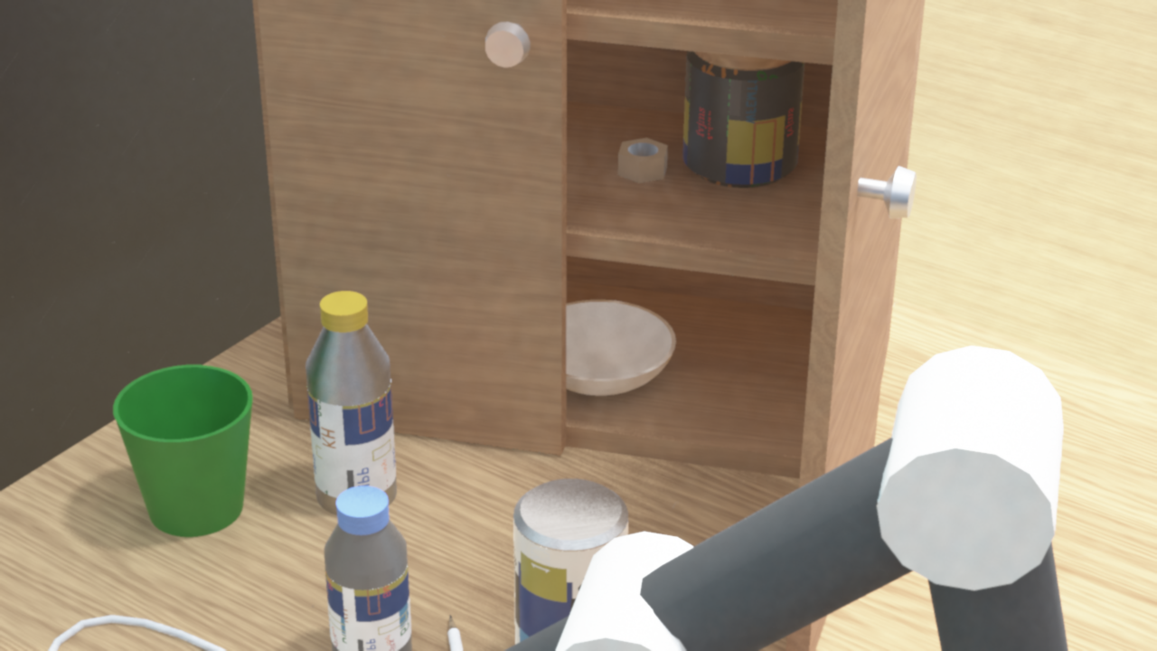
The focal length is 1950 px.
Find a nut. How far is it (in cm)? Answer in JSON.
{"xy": [643, 160], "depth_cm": 133.9}
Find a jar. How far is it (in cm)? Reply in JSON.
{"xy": [741, 118], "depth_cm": 130.8}
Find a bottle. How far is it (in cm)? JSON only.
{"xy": [350, 403], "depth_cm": 126.0}
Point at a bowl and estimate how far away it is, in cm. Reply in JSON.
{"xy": [614, 346], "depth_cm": 144.8}
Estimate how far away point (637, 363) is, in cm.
143.1
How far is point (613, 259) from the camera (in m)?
1.29
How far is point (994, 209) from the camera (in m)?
3.54
